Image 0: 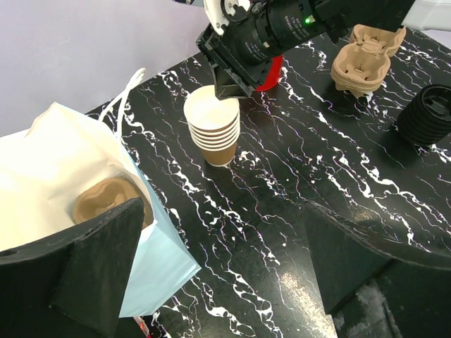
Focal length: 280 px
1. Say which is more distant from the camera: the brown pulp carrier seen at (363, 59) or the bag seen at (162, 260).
The brown pulp carrier
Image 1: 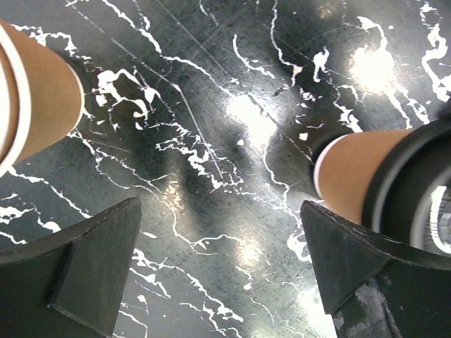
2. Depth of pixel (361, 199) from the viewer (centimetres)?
About 14 centimeters
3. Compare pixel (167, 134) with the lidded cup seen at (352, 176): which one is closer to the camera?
The lidded cup seen at (352, 176)
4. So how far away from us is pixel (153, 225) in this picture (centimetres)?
About 22 centimeters
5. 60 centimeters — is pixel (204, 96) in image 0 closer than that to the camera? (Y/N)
Y
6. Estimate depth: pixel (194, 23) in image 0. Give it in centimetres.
About 64 centimeters
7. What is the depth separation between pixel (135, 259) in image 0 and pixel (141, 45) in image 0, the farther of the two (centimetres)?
About 35 centimeters
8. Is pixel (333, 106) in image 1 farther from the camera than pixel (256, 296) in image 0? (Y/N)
N
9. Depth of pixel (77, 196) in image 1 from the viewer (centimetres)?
About 21 centimeters
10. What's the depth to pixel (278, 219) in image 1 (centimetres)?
About 23 centimeters
